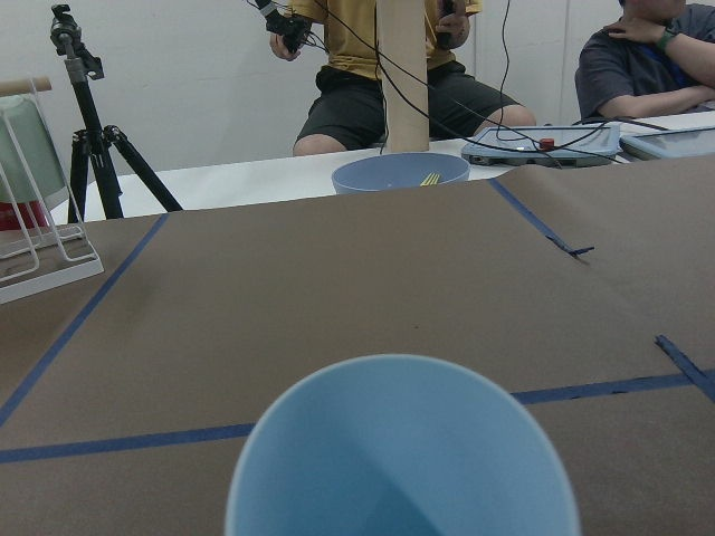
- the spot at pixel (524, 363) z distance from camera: 31.0 cm
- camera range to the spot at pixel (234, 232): 55.1 cm
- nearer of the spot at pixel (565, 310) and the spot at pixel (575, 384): the spot at pixel (575, 384)
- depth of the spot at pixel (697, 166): 60.6 cm
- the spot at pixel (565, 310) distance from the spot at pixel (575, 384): 7.9 cm
